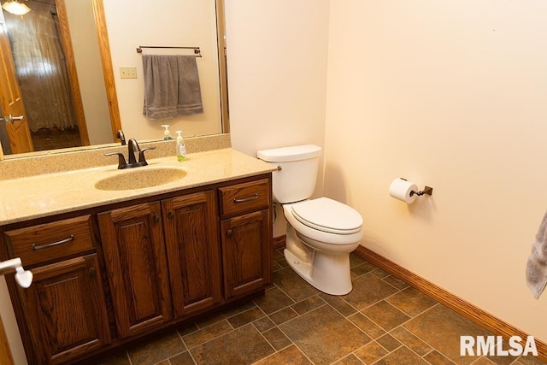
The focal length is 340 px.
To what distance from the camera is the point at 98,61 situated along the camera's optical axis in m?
1.78

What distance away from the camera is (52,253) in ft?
4.45

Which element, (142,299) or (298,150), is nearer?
(142,299)

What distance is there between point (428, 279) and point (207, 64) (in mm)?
1872

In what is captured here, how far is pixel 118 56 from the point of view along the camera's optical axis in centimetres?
183

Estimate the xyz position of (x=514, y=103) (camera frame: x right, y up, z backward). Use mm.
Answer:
(1087, 355, -1559)

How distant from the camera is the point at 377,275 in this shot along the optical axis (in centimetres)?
231

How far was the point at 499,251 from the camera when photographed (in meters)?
1.72

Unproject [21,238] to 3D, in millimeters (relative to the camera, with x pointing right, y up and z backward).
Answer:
(-935, -206, -1281)

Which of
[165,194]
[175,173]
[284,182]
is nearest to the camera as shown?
[165,194]

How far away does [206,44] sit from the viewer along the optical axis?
2051mm

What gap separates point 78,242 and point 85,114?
74cm

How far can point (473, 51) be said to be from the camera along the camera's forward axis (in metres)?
1.67

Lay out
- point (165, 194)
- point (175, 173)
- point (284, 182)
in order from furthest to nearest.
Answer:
point (284, 182) > point (175, 173) > point (165, 194)

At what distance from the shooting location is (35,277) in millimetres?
1346

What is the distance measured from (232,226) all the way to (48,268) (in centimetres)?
81

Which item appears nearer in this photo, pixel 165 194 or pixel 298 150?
pixel 165 194

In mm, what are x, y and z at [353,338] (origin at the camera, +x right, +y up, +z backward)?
(410, -799, -1771)

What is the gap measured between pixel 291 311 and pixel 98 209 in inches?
46.2

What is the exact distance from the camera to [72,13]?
1669 mm

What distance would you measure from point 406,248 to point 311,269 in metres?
0.62

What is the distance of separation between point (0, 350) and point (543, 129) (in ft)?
6.73

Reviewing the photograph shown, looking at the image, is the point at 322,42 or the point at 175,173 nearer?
the point at 175,173
